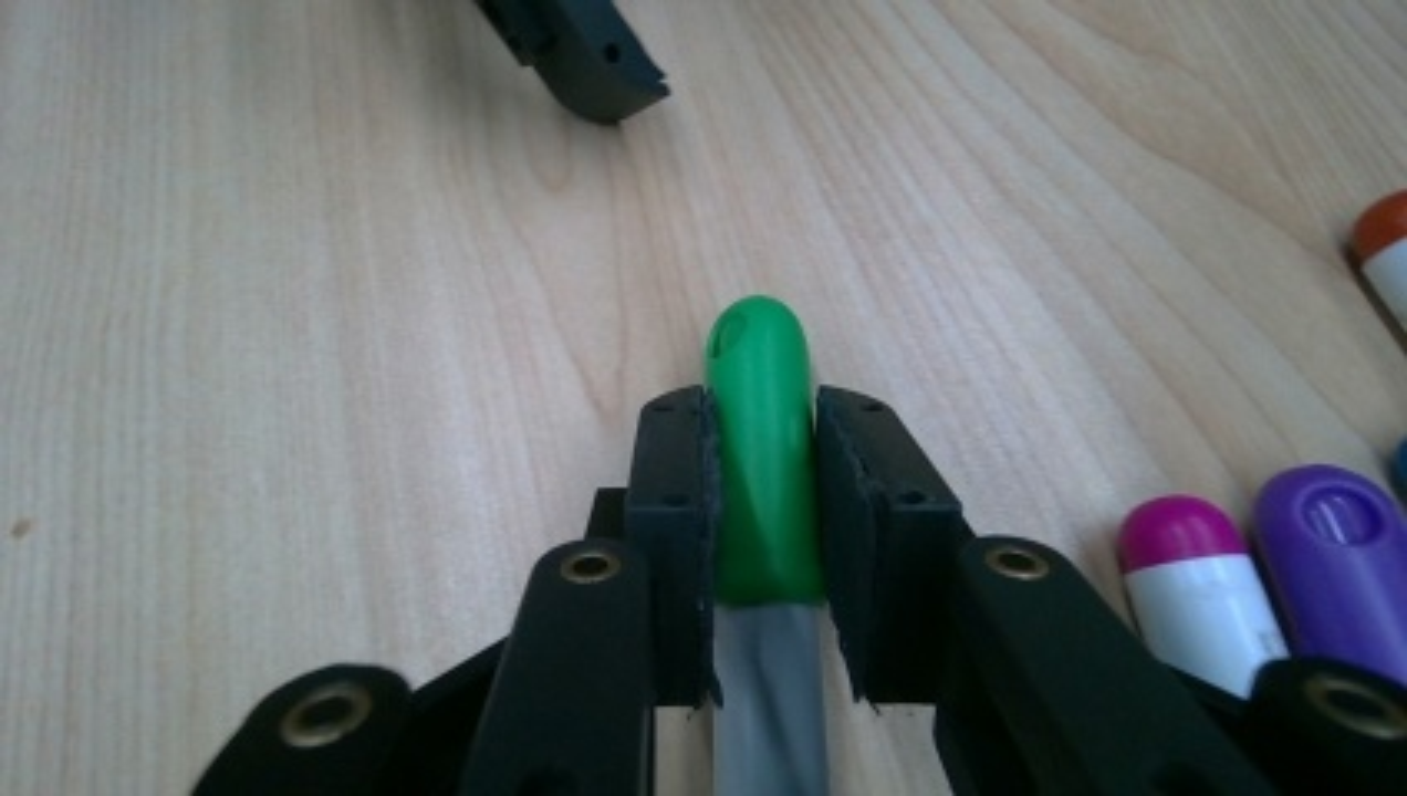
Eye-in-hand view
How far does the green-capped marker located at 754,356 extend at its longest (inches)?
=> It's about 1.5 in long.
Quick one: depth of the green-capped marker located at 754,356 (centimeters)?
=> 9.2 cm.
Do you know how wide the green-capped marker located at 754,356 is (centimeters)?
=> Somewhere near 1.1 cm.
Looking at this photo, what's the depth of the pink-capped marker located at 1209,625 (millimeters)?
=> Maybe 94 mm.
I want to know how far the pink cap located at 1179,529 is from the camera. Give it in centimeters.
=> I'd say 9.8 cm.
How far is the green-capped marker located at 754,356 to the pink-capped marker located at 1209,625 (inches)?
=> Estimated: 2.7 in.
